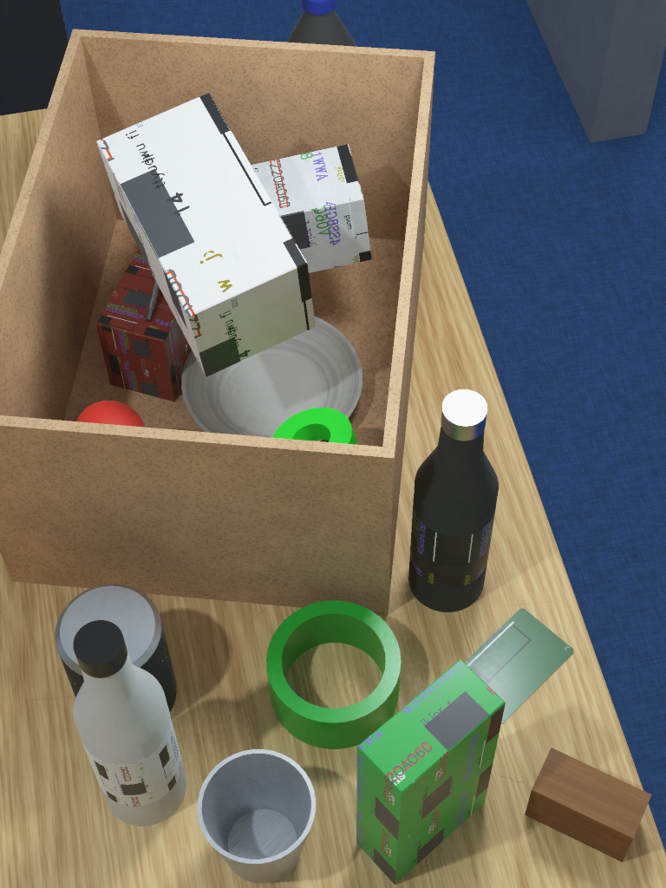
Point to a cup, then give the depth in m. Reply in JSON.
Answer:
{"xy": [257, 812], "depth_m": 1.019}

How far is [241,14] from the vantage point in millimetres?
2812

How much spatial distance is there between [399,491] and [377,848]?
0.304 meters

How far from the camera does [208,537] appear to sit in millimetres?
1042

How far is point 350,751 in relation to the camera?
1048 millimetres

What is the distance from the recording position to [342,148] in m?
1.162

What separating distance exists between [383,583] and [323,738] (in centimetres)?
12.3

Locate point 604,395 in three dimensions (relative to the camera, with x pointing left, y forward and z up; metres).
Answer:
(-0.434, 2.272, 0.078)

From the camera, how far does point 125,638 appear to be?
981mm

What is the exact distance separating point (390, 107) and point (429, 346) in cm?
21.1

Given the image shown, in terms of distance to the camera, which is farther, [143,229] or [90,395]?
[90,395]

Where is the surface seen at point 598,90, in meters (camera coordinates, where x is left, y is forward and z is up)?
(-0.466, 2.496, 0.620)

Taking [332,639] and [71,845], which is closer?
[71,845]

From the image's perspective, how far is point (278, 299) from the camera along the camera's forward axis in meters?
1.026

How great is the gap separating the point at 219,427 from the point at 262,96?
283 mm

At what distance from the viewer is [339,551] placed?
3.404ft

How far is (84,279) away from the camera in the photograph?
1.249 metres

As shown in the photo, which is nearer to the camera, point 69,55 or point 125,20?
point 69,55
